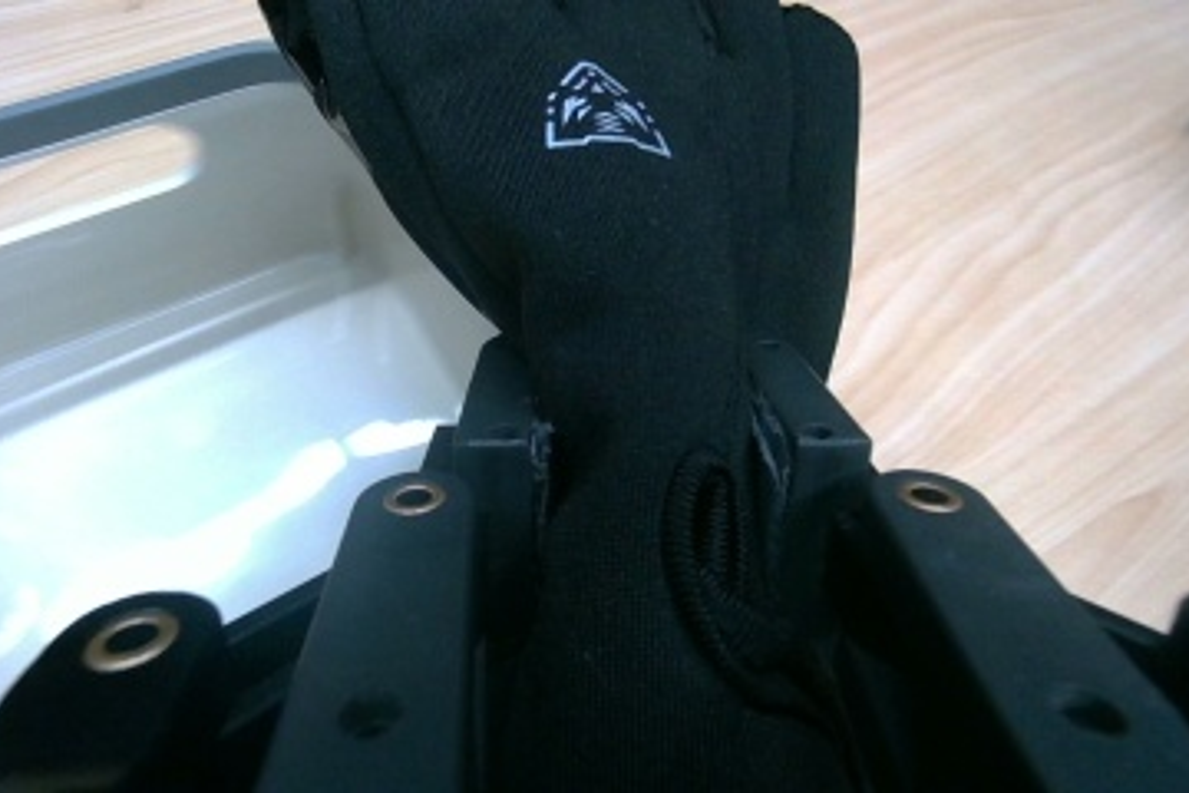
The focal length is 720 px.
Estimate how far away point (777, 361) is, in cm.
10.0
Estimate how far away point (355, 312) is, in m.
0.27
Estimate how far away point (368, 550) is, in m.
0.07
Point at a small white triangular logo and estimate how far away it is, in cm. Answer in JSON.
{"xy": [602, 113], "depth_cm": 9.9}
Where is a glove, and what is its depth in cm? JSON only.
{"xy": [609, 232], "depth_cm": 9.4}
